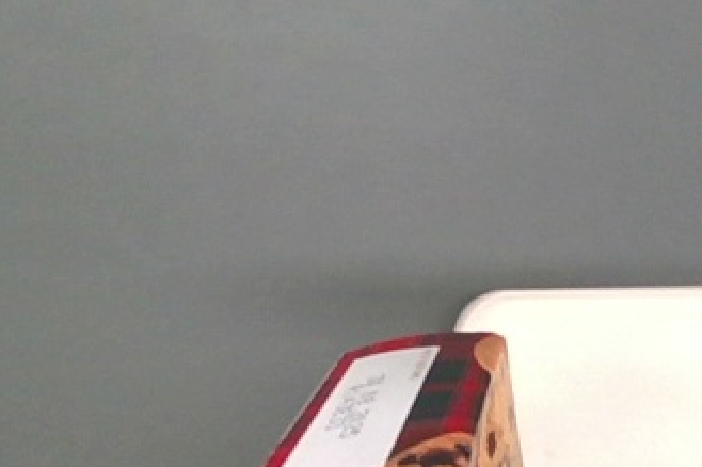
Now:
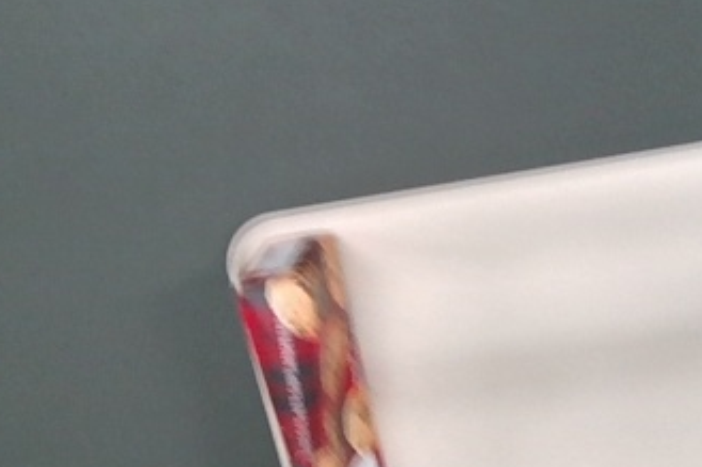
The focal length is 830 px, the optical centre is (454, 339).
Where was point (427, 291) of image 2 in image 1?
[622, 372]
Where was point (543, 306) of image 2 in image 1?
out of view
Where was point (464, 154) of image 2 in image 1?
[678, 263]
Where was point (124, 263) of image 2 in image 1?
[370, 308]
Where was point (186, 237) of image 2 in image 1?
[429, 295]
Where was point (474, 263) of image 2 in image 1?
[666, 354]
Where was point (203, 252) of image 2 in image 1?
[441, 310]
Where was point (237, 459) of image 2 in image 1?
out of view
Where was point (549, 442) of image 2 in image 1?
out of view
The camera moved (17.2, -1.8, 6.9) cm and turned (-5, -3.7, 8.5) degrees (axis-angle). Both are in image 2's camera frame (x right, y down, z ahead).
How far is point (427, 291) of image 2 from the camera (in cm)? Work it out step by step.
Same point in image 1: (622, 372)
Lens distortion: small
With the camera's turn undone = (622, 372) rotated by (5, 3.7, -8.5) degrees = (676, 270)
Parallax in x = 676 - 427 = 249 px
Pixels from centre = 676 - 454 = 222 px
Depth = (focal length * move right - pixels from centre * move ahead) / parallax = (830 * 17.2 - 222 * 6.9) / 249 = (14276 - 1531.8) / 249 = 12744.2 / 249 = 51.2 cm
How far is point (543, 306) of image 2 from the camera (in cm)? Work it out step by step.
Same point in image 1: out of view, so can't triangulate
Estimated depth: about 51.6 cm
